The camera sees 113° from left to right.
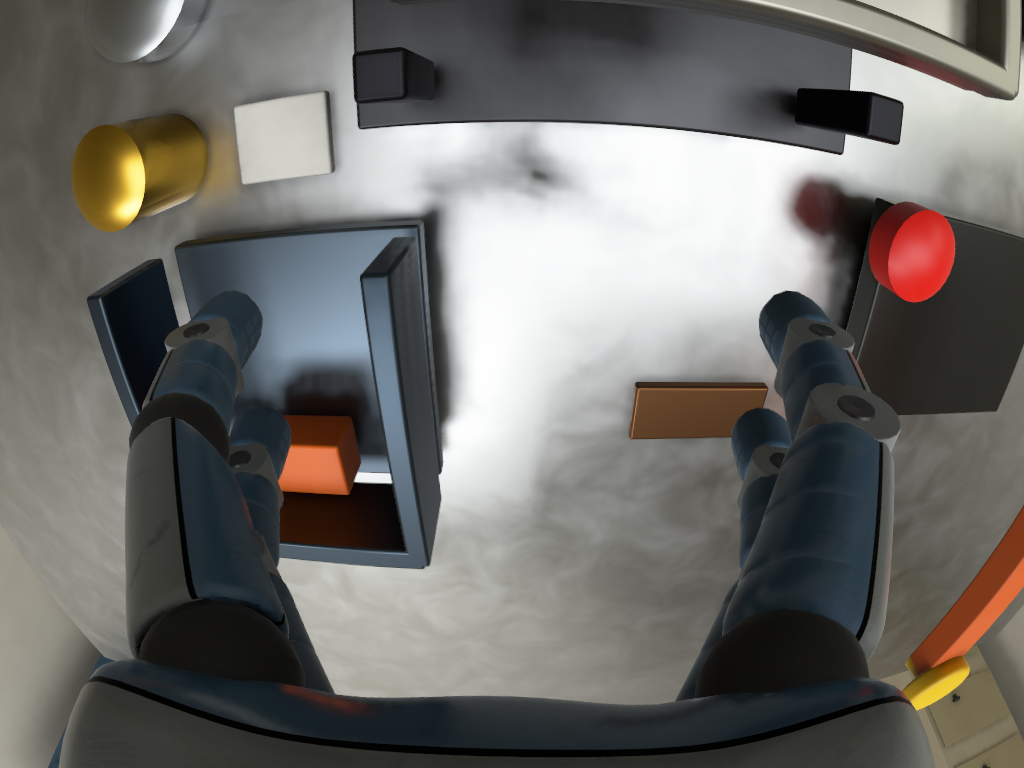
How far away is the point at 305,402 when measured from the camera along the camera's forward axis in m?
0.299

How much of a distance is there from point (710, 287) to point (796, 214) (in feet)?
0.224

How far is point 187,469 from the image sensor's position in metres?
0.060

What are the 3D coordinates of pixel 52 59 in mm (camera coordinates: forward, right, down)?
(193, -300, -212)

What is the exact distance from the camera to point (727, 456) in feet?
1.120

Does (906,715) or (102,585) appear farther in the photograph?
(102,585)

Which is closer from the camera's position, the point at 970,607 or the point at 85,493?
the point at 970,607

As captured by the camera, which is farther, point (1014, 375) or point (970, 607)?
point (1014, 375)

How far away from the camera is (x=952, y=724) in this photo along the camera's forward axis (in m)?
1.111

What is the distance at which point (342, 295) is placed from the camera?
0.264 meters

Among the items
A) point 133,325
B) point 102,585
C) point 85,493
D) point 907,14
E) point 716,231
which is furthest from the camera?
point 102,585

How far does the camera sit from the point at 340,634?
469 millimetres

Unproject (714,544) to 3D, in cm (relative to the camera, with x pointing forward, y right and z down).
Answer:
(38.9, 16.6, 13.2)

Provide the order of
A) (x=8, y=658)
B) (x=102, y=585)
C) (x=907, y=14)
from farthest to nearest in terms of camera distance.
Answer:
(x=8, y=658), (x=102, y=585), (x=907, y=14)

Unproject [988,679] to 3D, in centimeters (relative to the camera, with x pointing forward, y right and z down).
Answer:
(120.7, 193.4, 120.0)

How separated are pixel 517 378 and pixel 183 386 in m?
0.239

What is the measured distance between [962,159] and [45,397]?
28.79 inches

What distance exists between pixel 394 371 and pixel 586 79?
15.1 cm

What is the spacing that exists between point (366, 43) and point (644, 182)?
0.154 m

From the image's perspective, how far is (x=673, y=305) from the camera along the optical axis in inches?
11.23

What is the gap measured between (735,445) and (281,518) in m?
0.245

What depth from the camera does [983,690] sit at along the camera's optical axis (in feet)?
3.859

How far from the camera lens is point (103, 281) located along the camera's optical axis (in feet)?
0.907
